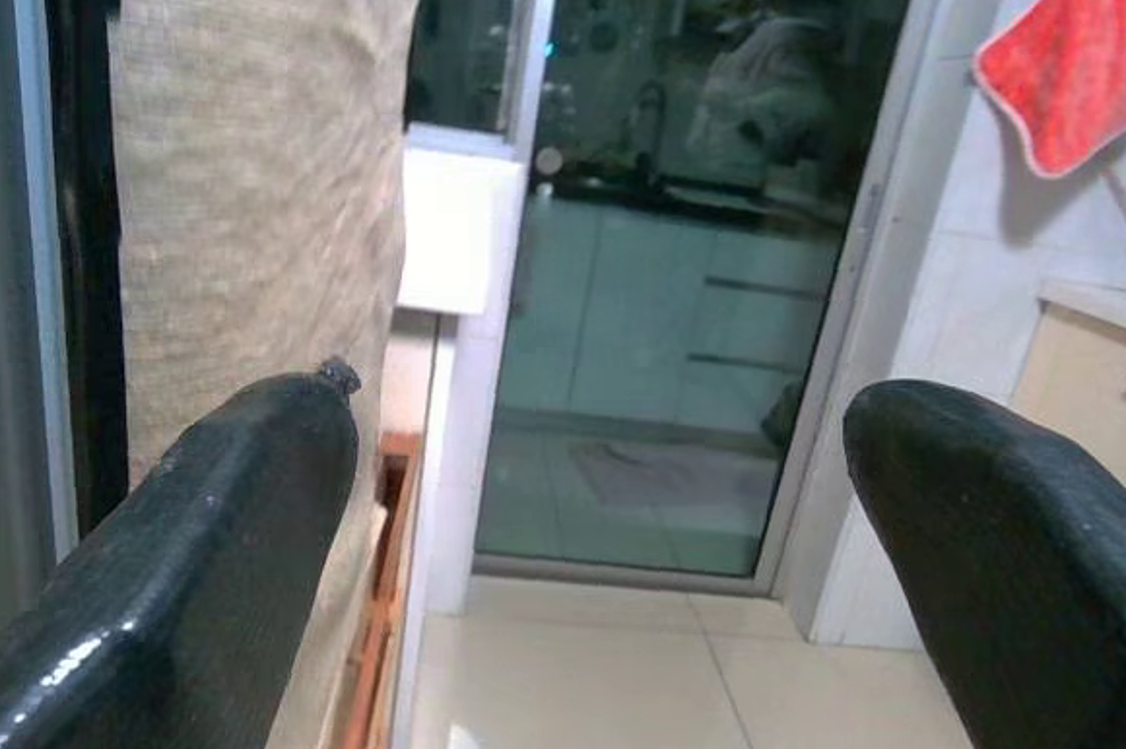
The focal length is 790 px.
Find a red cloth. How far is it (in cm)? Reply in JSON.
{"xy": [1068, 70], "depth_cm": 96.1}
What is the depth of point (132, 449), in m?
0.176
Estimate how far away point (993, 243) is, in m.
1.073
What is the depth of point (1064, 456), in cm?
7.2
